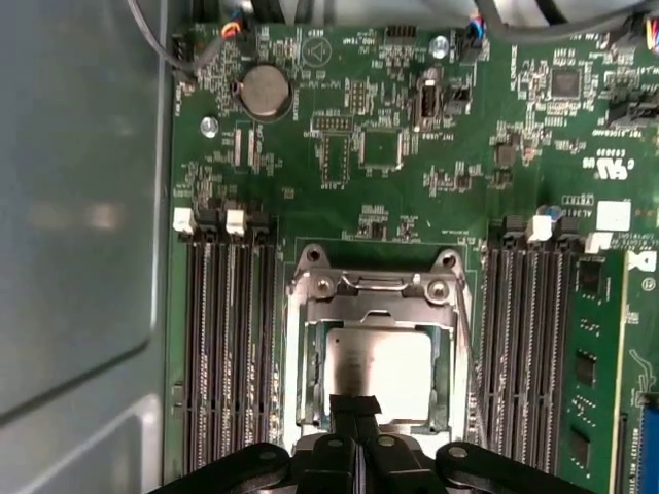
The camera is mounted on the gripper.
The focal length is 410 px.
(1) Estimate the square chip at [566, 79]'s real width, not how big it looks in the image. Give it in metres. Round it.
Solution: Around 0.01 m.
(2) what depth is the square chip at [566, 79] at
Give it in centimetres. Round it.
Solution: Around 16 cm.
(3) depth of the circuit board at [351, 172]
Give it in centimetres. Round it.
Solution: Around 17 cm.
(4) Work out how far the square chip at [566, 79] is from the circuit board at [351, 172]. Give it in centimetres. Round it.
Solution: Around 10 cm.
